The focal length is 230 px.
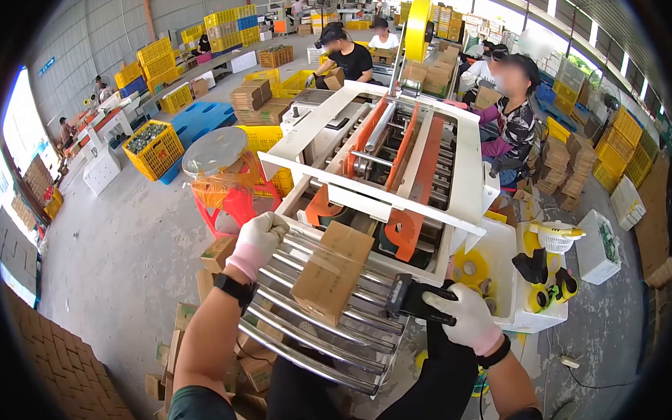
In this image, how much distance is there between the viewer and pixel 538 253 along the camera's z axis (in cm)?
67.9

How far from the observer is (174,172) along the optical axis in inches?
62.90

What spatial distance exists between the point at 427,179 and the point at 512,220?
2.600 feet

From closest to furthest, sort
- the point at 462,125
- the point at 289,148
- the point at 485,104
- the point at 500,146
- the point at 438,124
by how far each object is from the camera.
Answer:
the point at 289,148, the point at 462,125, the point at 438,124, the point at 500,146, the point at 485,104

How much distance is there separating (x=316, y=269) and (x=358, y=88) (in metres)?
0.684

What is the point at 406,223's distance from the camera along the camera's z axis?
1.840 feet

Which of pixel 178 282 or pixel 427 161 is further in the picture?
pixel 178 282

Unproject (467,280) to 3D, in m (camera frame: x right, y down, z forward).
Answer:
(0.649, 0.355, 0.943)

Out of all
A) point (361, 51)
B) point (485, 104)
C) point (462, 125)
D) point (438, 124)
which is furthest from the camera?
point (361, 51)

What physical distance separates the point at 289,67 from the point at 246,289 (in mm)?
4218

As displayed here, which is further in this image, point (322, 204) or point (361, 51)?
point (361, 51)

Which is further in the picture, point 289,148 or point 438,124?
point 438,124

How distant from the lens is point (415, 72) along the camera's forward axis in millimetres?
1512

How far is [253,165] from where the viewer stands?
1294mm

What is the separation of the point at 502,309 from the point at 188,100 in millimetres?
4449

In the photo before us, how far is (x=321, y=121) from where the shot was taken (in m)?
0.625

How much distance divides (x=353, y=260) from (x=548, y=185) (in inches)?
85.76

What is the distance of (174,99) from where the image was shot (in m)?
2.640

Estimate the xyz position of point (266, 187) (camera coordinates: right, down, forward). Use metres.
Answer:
(-0.413, -0.134, 1.300)

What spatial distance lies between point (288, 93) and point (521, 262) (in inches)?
88.25

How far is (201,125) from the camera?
1984 millimetres

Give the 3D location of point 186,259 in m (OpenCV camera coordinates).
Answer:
(-0.958, 0.319, 1.187)

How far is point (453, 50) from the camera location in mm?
2662
